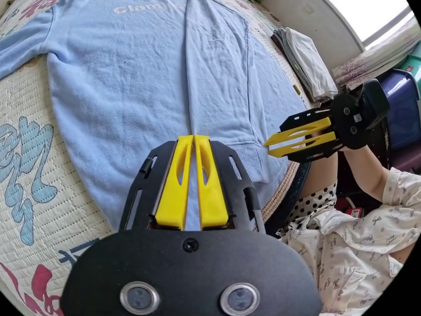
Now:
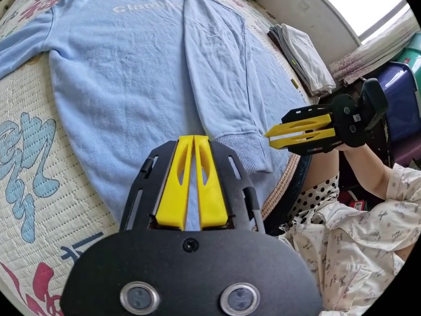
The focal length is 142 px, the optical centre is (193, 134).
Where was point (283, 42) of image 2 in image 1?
[287, 46]
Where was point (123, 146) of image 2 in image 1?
[120, 155]
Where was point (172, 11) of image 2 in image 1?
[174, 13]
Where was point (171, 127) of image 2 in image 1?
[168, 137]
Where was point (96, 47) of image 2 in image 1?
[95, 50]
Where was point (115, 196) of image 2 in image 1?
[111, 205]
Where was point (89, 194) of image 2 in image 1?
[86, 201]
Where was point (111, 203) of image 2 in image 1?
[108, 212]
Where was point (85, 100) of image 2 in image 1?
[82, 107]
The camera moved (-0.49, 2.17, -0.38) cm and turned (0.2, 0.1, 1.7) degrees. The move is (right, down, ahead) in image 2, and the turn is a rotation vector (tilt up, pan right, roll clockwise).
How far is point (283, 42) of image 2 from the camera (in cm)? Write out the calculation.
In image 1: (287, 46)
Lens distortion: too large to triangulate
Depth by eye ~ 82.6 cm
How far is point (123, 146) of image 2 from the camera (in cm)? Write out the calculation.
In image 1: (120, 155)
Lens distortion: too large to triangulate
Depth by eye ~ 23.8 cm
